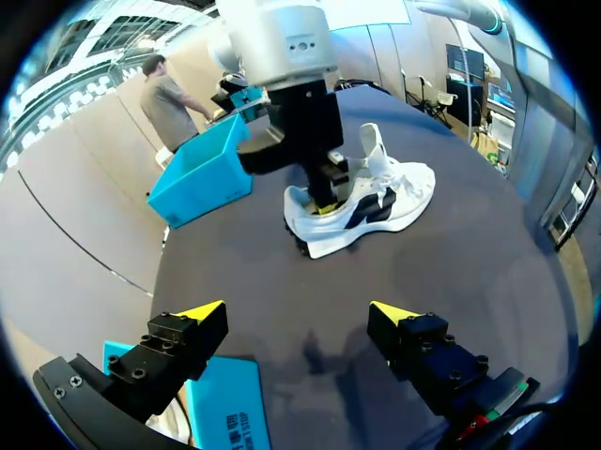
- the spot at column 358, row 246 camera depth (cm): 32.6
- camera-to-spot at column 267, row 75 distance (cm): 13.0
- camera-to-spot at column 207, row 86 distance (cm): 183.1
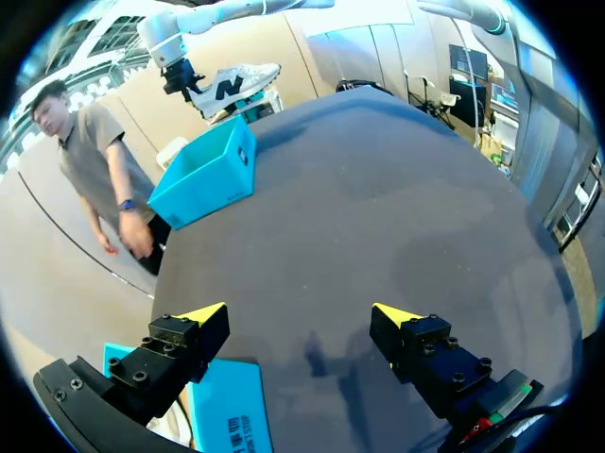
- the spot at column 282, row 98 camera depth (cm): 200.0
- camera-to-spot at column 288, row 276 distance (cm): 33.9
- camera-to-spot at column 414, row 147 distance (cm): 43.0
